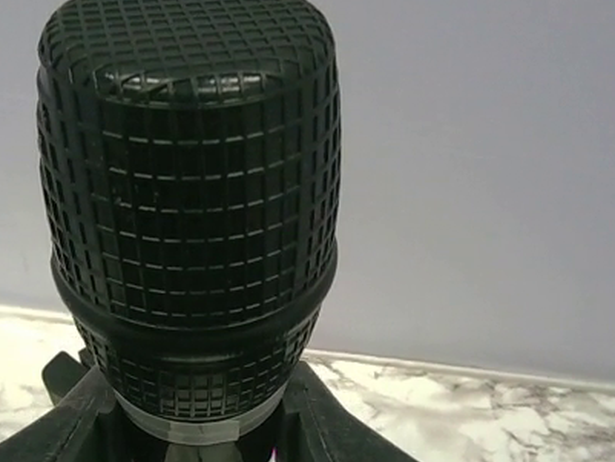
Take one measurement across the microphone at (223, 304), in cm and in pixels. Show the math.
True span ≈ 4.0 cm
Edges: (66, 304), (321, 304)
Span in pixels = 321 - 66 = 255 px
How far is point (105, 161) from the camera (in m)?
0.073
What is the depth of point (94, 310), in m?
0.090
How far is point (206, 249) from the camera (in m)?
0.079
